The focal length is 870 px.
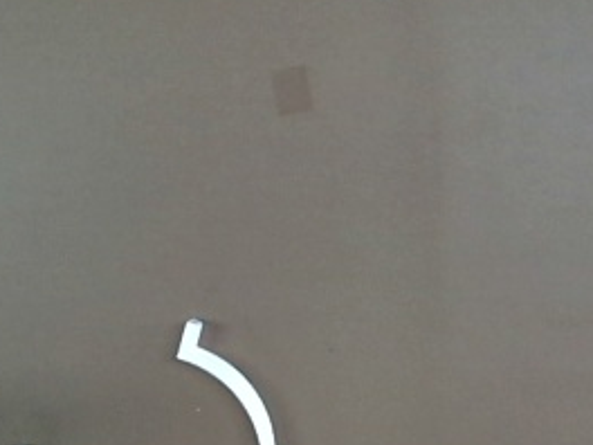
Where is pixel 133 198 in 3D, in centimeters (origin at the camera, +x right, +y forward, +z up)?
(-10.8, 60.0, 1.4)

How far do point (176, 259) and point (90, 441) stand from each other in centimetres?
14.0

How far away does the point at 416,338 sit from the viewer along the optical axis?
590 mm

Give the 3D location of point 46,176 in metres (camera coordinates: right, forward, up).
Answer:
(-0.165, 0.603, 0.029)

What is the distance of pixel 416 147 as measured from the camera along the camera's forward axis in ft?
1.935

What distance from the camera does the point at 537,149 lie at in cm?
58.6

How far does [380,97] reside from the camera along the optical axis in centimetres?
59.1

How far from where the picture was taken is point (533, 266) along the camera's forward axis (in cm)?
58.6

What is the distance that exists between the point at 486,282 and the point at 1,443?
0.353 metres

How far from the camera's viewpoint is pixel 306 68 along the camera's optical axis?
594 mm

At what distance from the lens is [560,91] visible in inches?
23.02

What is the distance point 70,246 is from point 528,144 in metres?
0.316

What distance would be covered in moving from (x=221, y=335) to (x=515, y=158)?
23.3cm

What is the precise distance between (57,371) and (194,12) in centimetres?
25.8

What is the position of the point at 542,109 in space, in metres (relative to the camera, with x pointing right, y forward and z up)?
(0.165, 0.585, 0.075)

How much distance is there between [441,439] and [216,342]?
16.9 cm

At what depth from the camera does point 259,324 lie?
23.45 inches

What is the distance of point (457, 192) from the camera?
589 millimetres
